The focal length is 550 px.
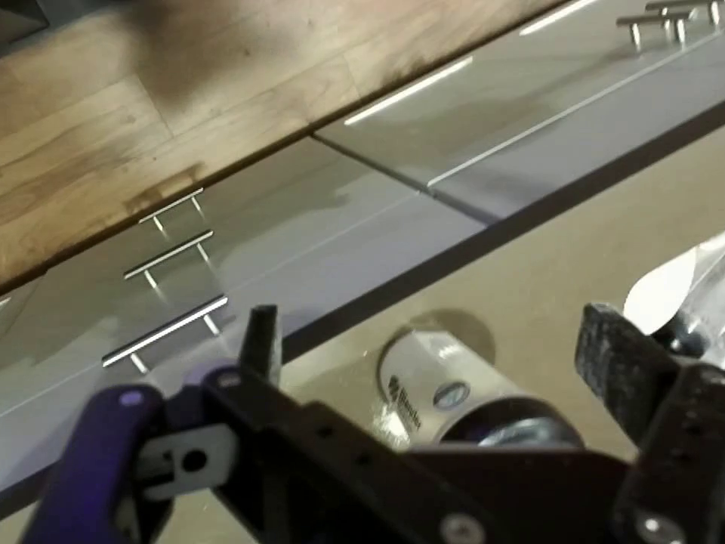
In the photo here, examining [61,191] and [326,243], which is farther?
[61,191]

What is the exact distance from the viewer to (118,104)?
1.062 m

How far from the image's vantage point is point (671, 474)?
0.084 meters

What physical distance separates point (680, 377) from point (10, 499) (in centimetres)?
48.7

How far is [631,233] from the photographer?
1.510 ft

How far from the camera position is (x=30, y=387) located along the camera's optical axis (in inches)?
23.14

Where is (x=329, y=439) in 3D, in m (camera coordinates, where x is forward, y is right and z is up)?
(0.090, -0.005, -0.027)

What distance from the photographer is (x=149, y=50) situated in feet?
3.420

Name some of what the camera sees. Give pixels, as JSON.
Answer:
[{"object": "black-lidded shaker", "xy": [446, 378]}]

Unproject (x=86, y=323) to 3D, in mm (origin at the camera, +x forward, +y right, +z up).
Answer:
(681, -350, -66)

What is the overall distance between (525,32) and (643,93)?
53.8 cm

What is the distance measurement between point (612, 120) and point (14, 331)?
0.822 metres

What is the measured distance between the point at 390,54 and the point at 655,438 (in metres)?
1.189

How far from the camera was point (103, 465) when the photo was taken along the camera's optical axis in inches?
3.45

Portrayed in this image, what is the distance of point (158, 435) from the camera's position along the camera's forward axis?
10.4 cm

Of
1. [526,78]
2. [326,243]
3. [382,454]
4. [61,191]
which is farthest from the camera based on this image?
[61,191]

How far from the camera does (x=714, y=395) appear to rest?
0.109 metres

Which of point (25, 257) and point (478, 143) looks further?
point (25, 257)
